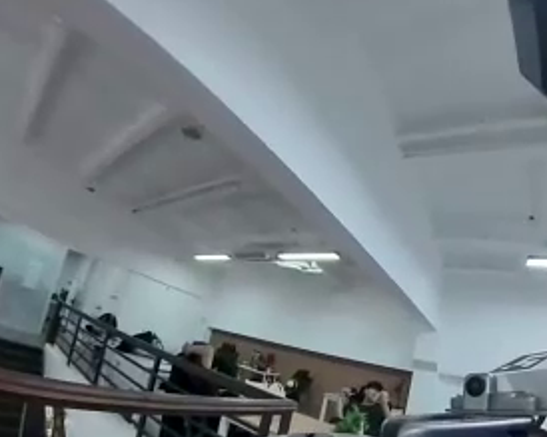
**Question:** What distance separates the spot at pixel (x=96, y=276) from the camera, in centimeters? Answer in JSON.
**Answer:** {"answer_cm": 482.1}

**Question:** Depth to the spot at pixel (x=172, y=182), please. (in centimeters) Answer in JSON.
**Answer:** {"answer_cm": 422.8}

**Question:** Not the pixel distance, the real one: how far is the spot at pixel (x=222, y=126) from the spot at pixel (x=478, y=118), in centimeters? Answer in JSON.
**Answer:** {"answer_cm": 184.9}

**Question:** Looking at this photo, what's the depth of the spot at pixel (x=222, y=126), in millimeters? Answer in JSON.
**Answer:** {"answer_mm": 1186}

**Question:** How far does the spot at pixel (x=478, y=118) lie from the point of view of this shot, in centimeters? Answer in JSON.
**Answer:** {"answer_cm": 193.8}

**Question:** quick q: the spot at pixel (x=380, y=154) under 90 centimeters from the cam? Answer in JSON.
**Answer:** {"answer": false}

